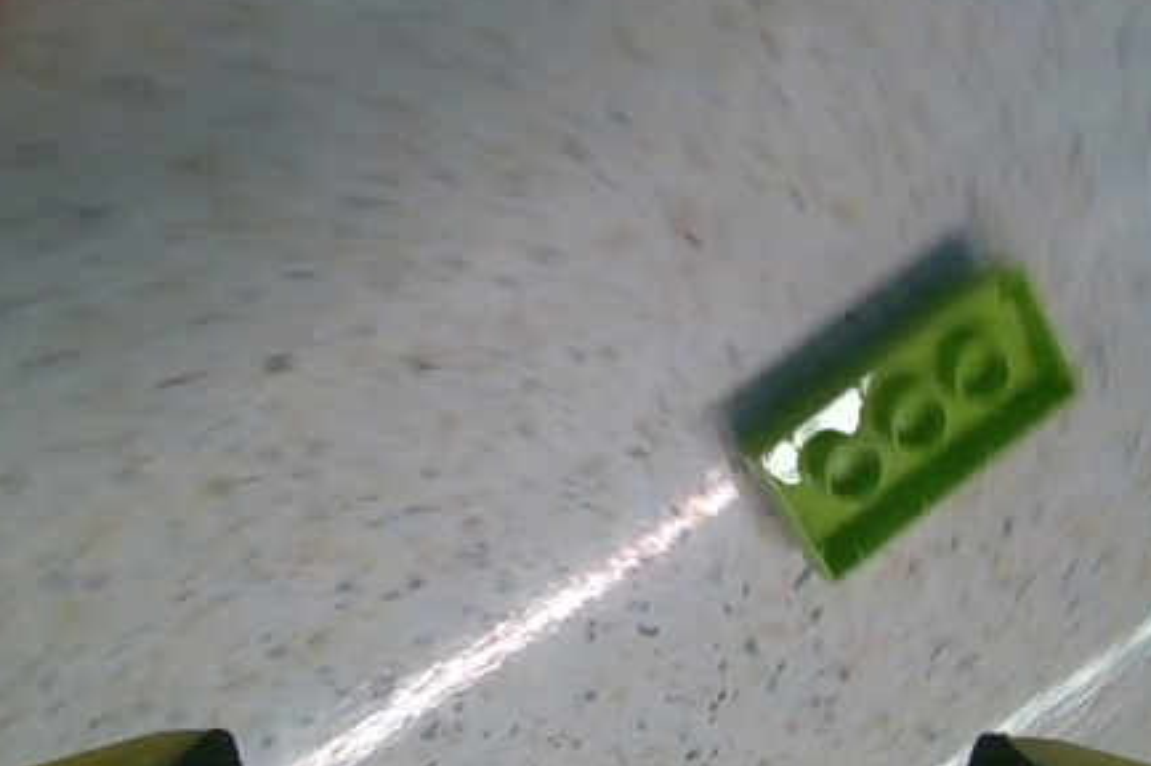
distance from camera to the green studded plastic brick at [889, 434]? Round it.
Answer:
Around 8 inches
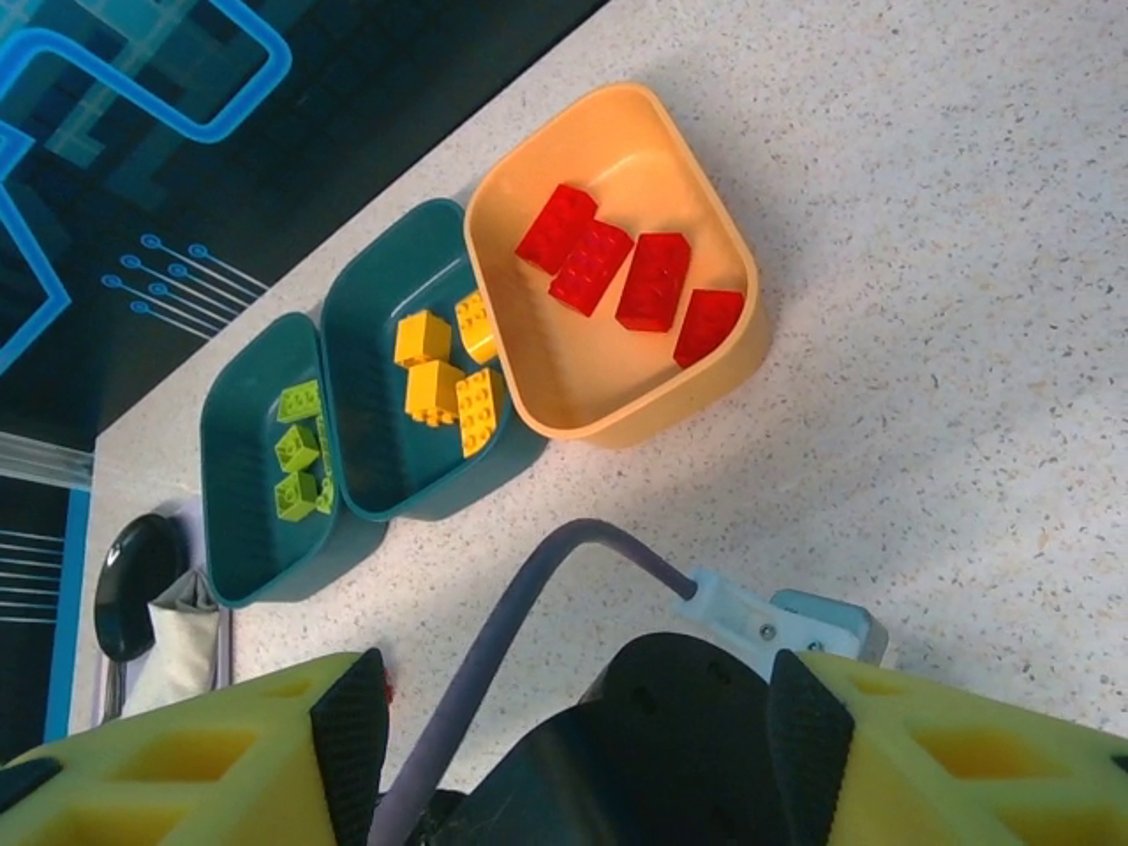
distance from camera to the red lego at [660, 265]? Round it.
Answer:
Around 18 inches
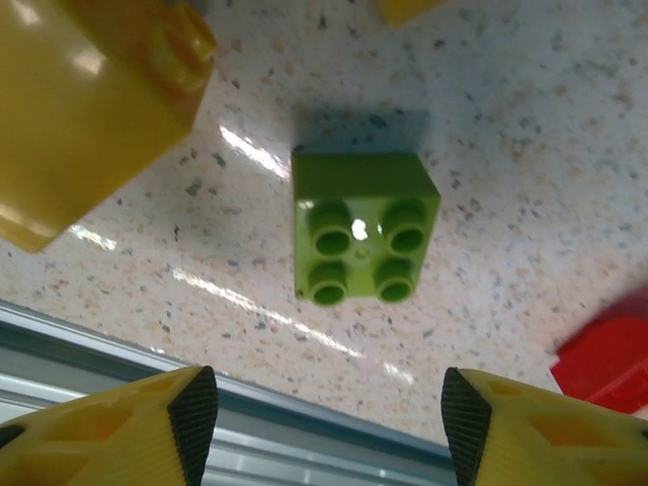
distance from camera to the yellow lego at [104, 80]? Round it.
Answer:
Around 2 inches
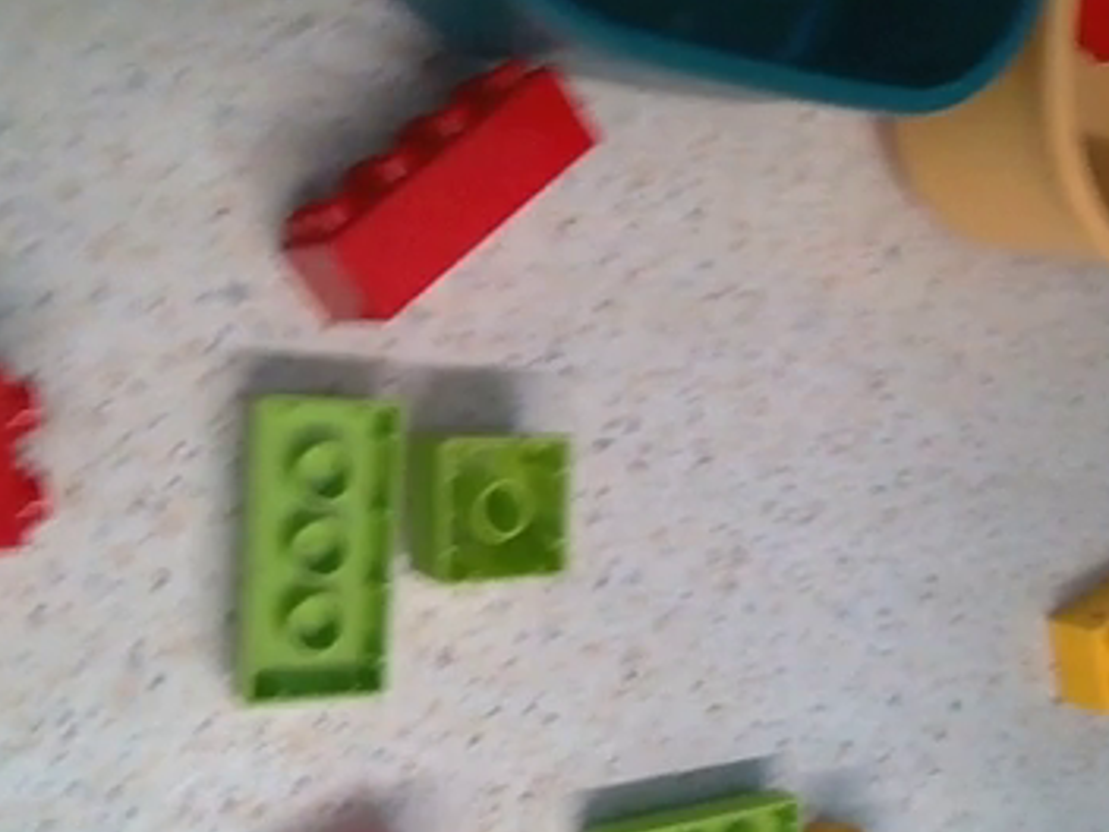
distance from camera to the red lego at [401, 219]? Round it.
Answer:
Around 9 inches
